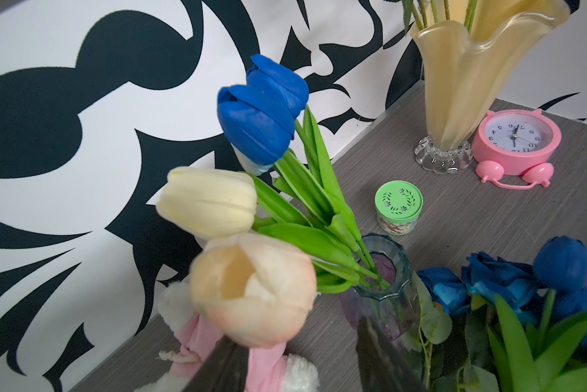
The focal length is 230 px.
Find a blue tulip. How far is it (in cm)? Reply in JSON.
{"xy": [271, 76], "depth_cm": 13.9}
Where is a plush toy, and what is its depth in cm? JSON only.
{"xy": [282, 377], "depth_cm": 26.8}
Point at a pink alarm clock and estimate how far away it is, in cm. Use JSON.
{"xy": [517, 140], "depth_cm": 37.9}
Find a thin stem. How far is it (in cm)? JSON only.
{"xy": [551, 292], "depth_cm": 20.9}
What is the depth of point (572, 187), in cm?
34.1
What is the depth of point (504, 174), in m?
0.379
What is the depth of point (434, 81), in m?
0.306
